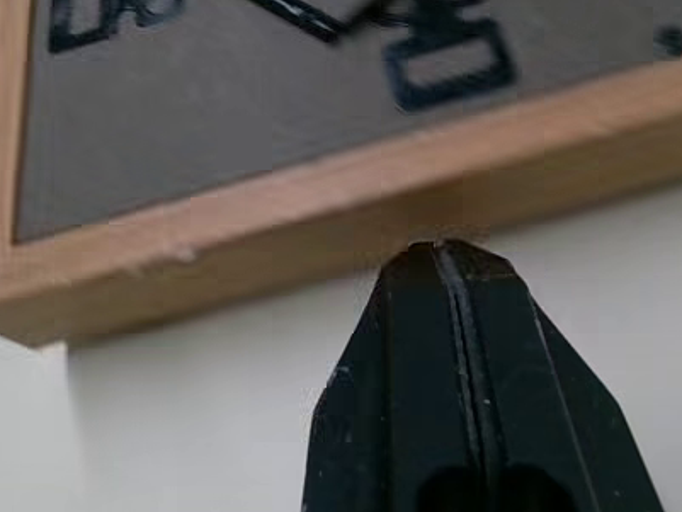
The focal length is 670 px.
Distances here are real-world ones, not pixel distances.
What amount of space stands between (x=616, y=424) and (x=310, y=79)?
7.0 cm

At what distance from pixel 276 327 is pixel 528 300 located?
0.182 ft

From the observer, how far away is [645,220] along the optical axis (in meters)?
0.105

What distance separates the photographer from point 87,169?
11.1cm

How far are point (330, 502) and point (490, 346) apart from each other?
0.068 ft

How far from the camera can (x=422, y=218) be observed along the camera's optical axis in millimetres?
102

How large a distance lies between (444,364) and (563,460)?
1.3 centimetres

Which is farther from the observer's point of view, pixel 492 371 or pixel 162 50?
pixel 162 50

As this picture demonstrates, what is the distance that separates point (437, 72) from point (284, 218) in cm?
3.3

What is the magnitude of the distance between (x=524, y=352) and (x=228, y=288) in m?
0.060

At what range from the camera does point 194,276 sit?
10.6 cm

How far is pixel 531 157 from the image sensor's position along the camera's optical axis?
93mm

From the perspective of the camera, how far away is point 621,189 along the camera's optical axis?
105 mm

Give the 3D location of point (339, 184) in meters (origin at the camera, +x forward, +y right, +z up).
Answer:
(0.097, 0.000, 0.010)

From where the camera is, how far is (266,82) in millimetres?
110

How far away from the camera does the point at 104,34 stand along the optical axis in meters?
0.126

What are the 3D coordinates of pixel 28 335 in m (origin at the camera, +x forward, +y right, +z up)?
(0.115, -0.052, -0.013)

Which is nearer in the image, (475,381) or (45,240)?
(475,381)

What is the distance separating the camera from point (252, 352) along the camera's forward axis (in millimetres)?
116

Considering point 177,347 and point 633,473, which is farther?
point 177,347

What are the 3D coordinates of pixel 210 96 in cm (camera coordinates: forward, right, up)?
(11.2, -2.2, 2.7)
